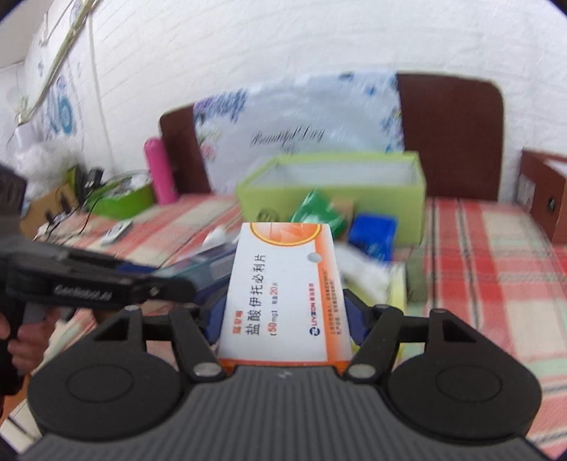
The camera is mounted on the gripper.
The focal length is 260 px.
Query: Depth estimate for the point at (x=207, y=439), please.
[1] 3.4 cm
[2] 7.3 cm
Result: 1
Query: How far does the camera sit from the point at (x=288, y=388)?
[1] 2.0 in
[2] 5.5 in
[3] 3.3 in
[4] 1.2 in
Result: 1
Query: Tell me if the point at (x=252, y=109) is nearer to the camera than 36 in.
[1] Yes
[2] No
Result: 1
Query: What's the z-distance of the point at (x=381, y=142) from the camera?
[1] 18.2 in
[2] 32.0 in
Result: 1
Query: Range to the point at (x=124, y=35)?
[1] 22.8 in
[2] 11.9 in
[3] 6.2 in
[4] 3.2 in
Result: 1
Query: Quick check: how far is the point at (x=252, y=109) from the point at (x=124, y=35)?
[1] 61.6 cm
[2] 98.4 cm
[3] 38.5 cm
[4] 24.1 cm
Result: 1
